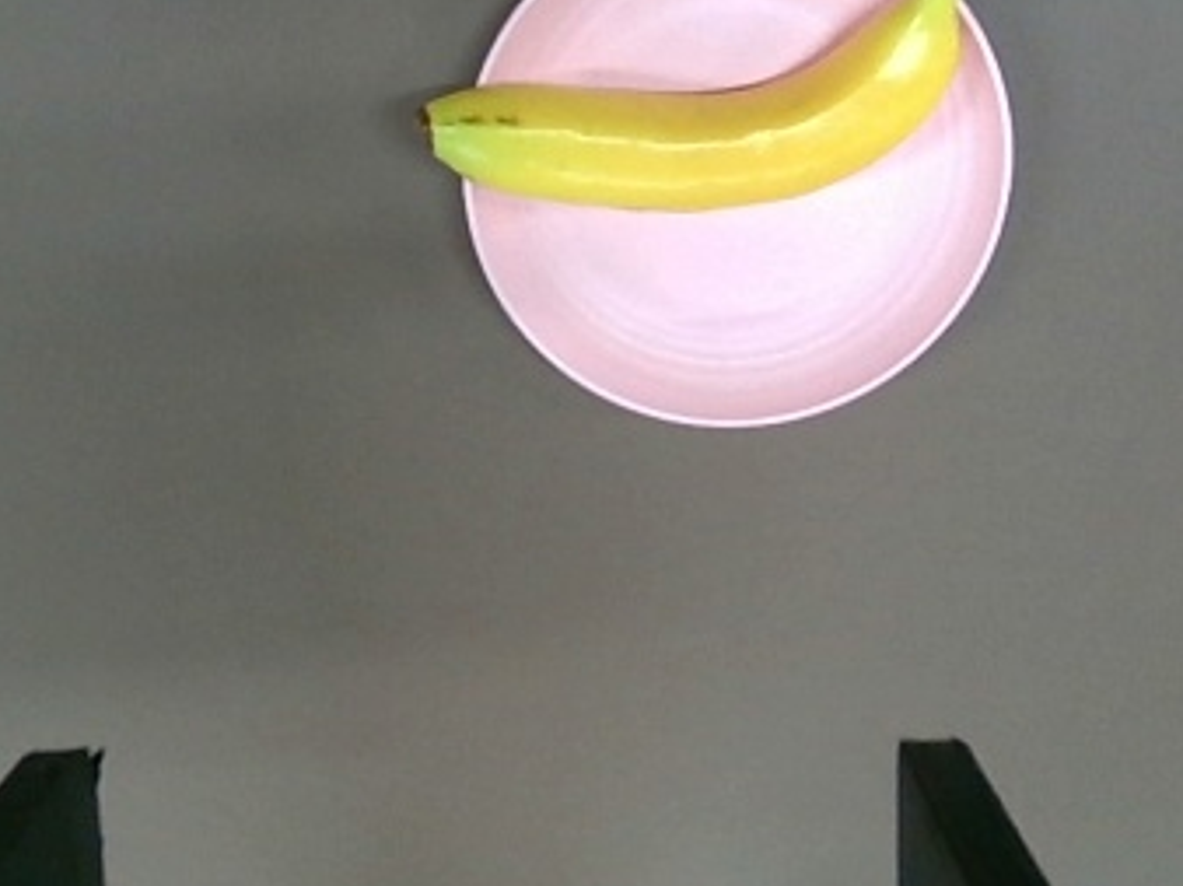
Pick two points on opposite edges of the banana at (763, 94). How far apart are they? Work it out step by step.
Real span ~ 16.7 cm
Endpoints: (496, 191), (960, 24)
Span in pixels = sqrt((960 - 496)**2 + (191 - 24)**2) = 493 px
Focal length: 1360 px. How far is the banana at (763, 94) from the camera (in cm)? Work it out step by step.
Distance from the camera = focal length * real span / span in pixels = 1360 * 16.7 / 493 = 46.1 cm
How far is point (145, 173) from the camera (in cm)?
51.7
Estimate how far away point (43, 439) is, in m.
0.554
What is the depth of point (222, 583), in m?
0.575
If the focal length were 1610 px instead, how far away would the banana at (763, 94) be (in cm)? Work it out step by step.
Distance from the camera = focal length * real span / span in pixels = 1610 * 16.7 / 493 = 54.5 cm
